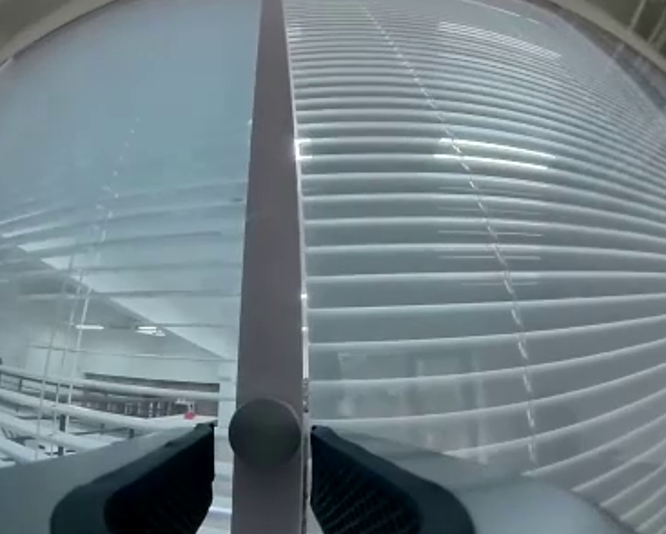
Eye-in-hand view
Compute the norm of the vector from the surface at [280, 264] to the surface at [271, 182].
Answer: That's roughly 6.0 centimeters.
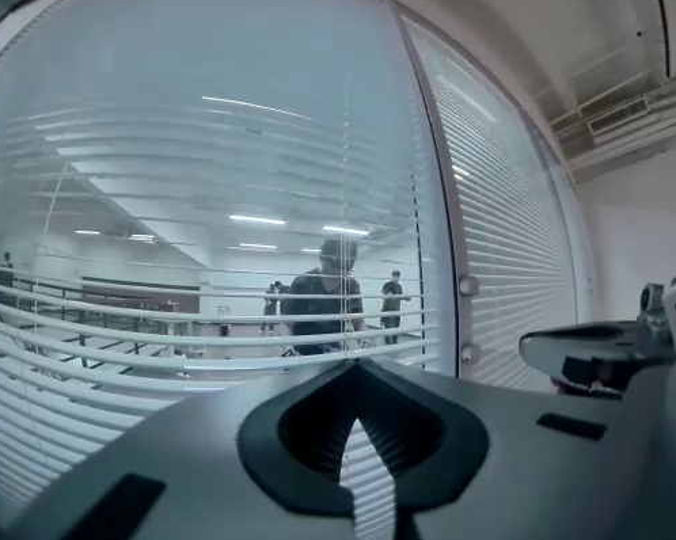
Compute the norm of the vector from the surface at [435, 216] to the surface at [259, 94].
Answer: That's roughly 29.8 centimeters.
